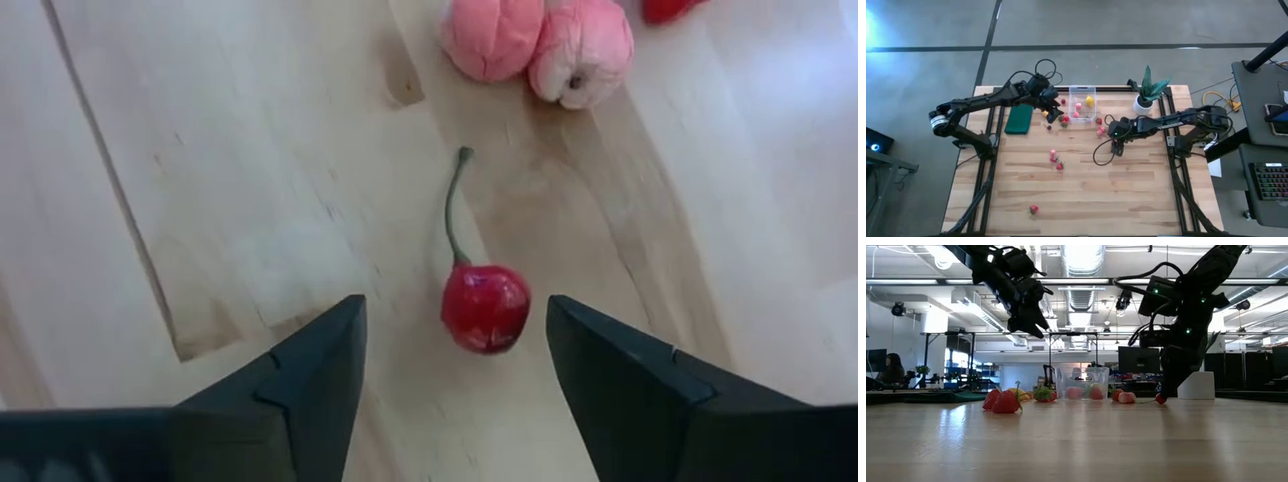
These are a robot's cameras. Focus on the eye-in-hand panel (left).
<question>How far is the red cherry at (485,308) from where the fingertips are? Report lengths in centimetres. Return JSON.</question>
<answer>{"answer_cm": 0.9}</answer>
